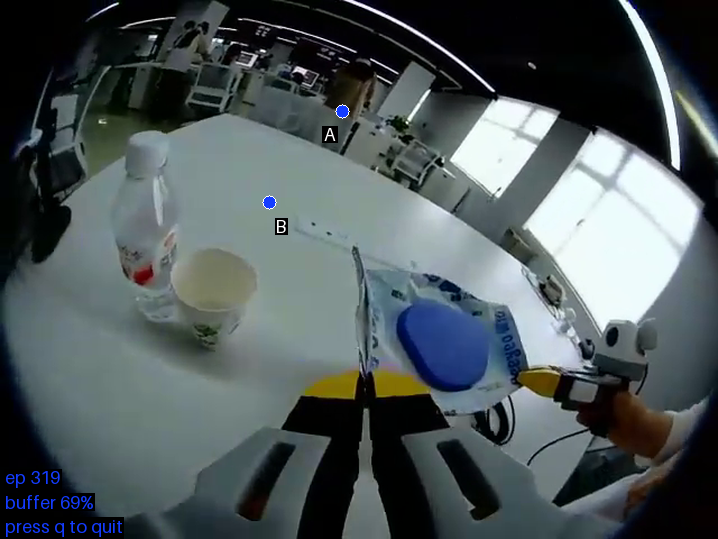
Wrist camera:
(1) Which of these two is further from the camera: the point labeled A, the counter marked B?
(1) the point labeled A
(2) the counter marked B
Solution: (1)
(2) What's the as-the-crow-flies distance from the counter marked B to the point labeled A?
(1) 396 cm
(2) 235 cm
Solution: (2)
